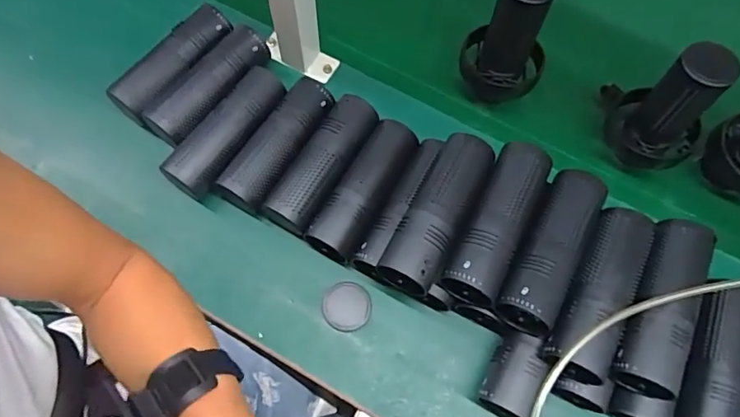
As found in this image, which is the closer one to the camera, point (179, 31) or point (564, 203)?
point (564, 203)

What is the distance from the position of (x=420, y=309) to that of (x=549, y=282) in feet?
0.476

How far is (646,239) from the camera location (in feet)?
1.562

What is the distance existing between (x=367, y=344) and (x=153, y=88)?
14.91 inches

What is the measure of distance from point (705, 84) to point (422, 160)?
0.281 metres

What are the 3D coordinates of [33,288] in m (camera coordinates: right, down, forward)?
(-0.220, 0.052, 0.326)

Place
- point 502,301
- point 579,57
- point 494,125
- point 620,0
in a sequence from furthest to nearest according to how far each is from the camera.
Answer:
1. point 620,0
2. point 579,57
3. point 494,125
4. point 502,301

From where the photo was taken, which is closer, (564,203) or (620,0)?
(564,203)

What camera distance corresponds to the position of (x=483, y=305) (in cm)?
47.6

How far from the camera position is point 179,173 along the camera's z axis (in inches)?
20.79

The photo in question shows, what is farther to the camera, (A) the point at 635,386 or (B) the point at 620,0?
(B) the point at 620,0

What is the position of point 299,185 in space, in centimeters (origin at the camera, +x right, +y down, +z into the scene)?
(-7.5, -2.4, 53.0)

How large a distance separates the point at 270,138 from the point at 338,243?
14.6 centimetres

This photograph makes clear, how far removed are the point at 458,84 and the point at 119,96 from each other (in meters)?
0.413

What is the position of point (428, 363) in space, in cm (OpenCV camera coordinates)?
(6.1, 16.0, 51.3)

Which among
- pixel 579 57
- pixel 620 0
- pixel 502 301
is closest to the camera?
pixel 502 301

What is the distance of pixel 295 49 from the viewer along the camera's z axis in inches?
24.02

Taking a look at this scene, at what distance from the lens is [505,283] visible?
1.470ft

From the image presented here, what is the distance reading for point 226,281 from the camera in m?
0.554

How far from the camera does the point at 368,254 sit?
19.82 inches

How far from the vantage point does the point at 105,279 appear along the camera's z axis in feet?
1.123

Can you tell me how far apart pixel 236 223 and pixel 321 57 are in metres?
0.246

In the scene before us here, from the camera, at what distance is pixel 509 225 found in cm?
46.7
